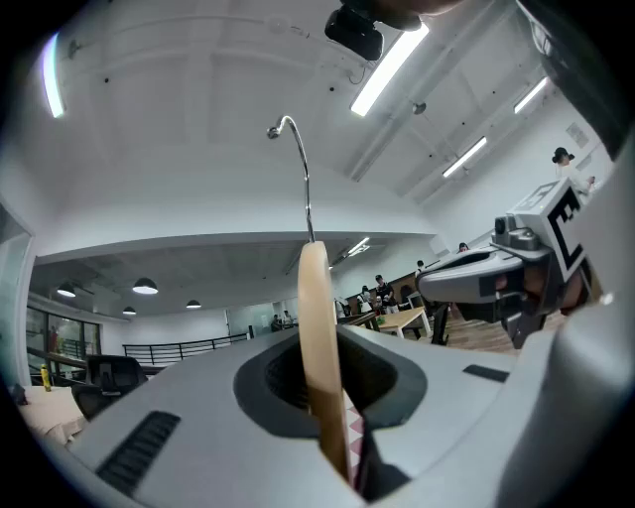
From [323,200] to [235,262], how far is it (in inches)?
155.26

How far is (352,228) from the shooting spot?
2.213 meters

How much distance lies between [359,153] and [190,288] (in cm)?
714.8

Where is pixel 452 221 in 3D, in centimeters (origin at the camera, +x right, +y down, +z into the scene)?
(377.3, -89.2, 333.9)

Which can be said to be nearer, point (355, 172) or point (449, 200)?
point (355, 172)

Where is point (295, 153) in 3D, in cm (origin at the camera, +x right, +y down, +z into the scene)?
(-42.7, -178.3, 235.1)

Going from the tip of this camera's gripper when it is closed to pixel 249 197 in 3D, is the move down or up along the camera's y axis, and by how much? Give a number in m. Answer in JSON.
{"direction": "up", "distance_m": 0.751}

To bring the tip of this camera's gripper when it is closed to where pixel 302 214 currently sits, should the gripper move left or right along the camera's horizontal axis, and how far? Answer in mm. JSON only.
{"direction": "left", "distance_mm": 234}

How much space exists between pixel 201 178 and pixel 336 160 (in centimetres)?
231.2

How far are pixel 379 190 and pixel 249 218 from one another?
2.926 m

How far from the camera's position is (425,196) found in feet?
12.667

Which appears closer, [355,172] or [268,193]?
[268,193]

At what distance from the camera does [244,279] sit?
19.263 ft

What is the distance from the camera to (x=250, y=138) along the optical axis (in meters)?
1.935

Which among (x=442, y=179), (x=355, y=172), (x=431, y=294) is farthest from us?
(x=442, y=179)

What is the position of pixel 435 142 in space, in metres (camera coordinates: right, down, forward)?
(2.443, -2.345, 2.234)

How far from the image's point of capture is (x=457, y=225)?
3234mm

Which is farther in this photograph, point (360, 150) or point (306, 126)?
point (360, 150)

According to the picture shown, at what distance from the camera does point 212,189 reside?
1.544 m

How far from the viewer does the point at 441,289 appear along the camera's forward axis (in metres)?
0.115

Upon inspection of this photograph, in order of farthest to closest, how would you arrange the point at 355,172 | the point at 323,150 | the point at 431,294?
the point at 355,172 → the point at 323,150 → the point at 431,294

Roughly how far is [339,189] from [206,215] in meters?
2.113

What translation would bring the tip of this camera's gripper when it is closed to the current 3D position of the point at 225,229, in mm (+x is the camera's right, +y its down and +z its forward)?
(-991, -302, 1302)

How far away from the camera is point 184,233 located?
1191mm

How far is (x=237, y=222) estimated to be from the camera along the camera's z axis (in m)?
1.508

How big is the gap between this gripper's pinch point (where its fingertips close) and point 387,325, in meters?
2.206

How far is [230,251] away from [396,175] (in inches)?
192.60
